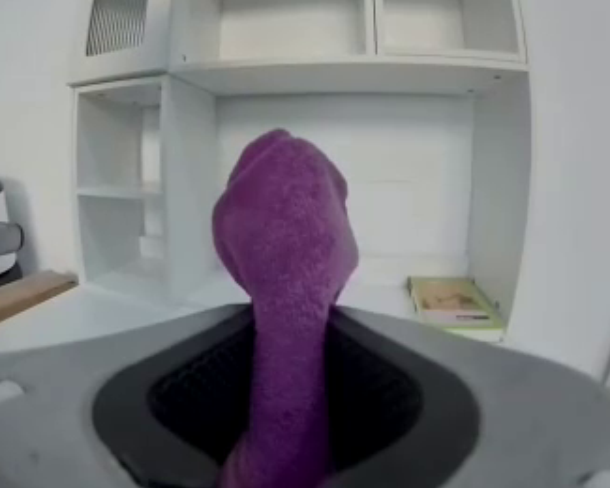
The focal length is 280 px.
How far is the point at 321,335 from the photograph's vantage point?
10.2 centimetres

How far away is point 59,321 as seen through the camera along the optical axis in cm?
48.1

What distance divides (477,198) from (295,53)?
593 millimetres

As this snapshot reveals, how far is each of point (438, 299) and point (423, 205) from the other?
0.240 meters

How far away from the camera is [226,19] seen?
23.45 inches

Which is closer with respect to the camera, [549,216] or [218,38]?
[549,216]

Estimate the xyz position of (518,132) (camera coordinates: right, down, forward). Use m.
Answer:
(0.409, -0.186, 0.435)

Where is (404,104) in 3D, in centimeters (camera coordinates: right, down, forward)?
(25.7, -34.1, 63.3)

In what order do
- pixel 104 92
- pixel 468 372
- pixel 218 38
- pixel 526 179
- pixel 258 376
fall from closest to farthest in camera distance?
pixel 468 372 < pixel 258 376 < pixel 526 179 < pixel 104 92 < pixel 218 38

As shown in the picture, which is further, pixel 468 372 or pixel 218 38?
pixel 218 38

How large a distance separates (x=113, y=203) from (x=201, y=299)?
0.362 metres

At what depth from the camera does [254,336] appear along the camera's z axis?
4.10 inches

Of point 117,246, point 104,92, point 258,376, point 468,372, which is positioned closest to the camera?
point 468,372

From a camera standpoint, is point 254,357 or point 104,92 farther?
point 104,92

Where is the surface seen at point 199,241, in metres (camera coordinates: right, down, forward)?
(-0.259, 0.000, 0.688)

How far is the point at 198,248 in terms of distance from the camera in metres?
0.682

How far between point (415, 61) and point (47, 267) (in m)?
1.448

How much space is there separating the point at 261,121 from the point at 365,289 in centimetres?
51.4

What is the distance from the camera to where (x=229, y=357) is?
91 millimetres

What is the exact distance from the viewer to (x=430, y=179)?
2.243ft

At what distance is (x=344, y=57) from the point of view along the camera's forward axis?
15.72 inches

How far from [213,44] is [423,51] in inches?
20.85

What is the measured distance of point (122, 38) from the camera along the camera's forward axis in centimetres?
41.6
